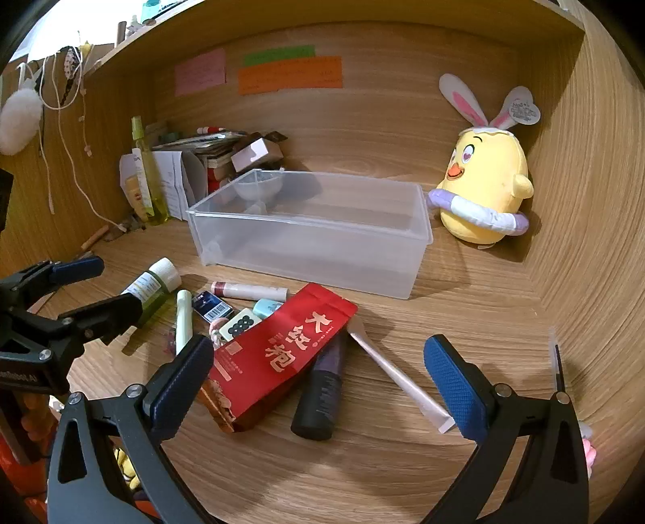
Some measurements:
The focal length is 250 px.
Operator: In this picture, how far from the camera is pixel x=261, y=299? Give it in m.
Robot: The camera is 0.239 meters from pixel x=261, y=299.
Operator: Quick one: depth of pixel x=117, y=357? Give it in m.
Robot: 0.176 meters.
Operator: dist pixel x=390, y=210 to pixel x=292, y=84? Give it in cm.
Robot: Looks like 29.5 centimeters.
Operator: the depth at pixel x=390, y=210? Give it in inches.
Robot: Estimated at 13.6 inches.
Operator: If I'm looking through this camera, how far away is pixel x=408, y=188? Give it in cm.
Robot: I'd estimate 31.8 centimeters.
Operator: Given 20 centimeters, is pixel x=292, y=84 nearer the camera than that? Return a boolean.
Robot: false
